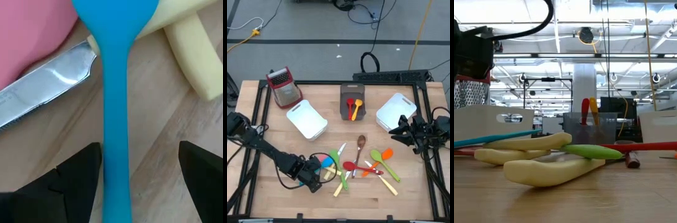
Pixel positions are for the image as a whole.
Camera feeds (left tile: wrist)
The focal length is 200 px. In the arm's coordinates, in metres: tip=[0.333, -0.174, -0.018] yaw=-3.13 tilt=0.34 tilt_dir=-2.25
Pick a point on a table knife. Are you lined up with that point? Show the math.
Table knife: pixel (12, 101)
Where the gripper would land: (137, 148)
Gap right in the image: about -0.057 m
Gap up in the image: about 0.026 m
Image right, in the arm's axes = (cos(yaw), sin(yaw)) = (cos(-3.13), sin(-3.13)) = (-1.000, -0.012)
Image up, in the arm's axes = (-sin(yaw), cos(yaw)) = (0.012, -1.000)
Move = gap right * image right + gap up * image up = -0.057 * (-1.000, -0.012) + 0.026 * (0.012, -1.000) = (0.057, -0.025) m
Target = tip + move = (0.333, -0.174) + (0.057, -0.025) = (0.390, -0.199) m
Distance to move = sqrt(0.057^2 + (-0.025)^2) = 0.062 m
Lined up (within 0.02 m)? 0.062 >= 0.02, so no
